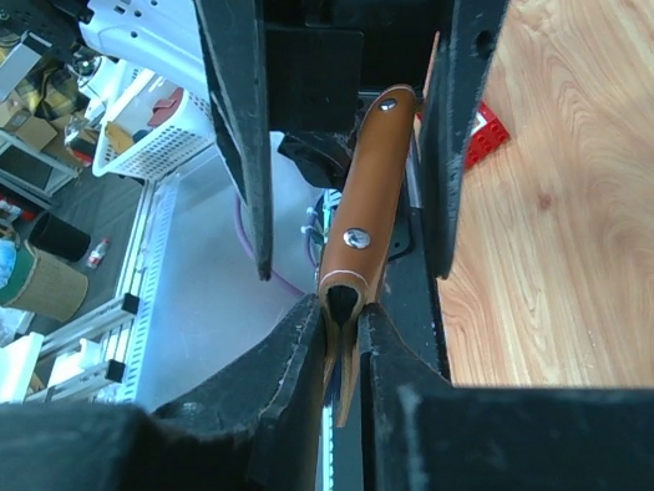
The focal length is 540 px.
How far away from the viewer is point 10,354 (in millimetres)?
967

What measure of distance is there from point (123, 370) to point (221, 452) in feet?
2.703

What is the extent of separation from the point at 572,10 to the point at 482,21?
1.488ft

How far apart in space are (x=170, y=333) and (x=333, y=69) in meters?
0.629

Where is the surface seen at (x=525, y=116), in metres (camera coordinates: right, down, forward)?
(0.196, -0.128, 0.515)

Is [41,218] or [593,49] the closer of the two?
[593,49]

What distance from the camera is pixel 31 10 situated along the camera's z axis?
44.0cm

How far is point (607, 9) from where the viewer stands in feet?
1.660

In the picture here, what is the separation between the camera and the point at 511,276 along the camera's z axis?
446 millimetres

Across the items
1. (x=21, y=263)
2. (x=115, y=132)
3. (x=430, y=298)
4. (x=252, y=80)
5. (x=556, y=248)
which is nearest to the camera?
(x=252, y=80)

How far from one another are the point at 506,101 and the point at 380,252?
46.0 centimetres

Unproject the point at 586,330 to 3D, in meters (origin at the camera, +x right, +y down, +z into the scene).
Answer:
(0.193, 0.063, 0.384)

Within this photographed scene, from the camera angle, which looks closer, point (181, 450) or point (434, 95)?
point (181, 450)

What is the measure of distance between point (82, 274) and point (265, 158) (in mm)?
3359

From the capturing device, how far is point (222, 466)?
0.049m

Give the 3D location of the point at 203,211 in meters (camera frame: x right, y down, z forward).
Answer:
(-0.194, -0.055, 0.865)

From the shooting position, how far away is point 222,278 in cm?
74.0

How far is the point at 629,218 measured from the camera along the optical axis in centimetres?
39.9

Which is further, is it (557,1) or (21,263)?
(21,263)

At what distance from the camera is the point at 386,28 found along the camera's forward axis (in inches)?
7.80

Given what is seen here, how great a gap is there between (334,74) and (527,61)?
16.39 inches

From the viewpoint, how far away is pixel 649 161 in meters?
0.409

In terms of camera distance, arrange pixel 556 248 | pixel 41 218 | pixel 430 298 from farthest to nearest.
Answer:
pixel 41 218, pixel 430 298, pixel 556 248
